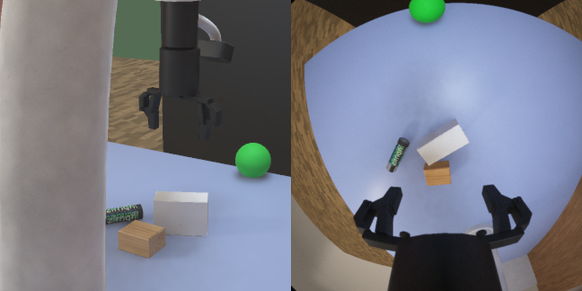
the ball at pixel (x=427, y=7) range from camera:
4 inches
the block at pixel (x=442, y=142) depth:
7 inches
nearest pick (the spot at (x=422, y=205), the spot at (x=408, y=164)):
The spot at (x=408, y=164)
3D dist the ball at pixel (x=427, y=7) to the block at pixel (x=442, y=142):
8 inches
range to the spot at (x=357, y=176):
11 inches
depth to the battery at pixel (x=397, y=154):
9 inches
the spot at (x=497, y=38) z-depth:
6 inches
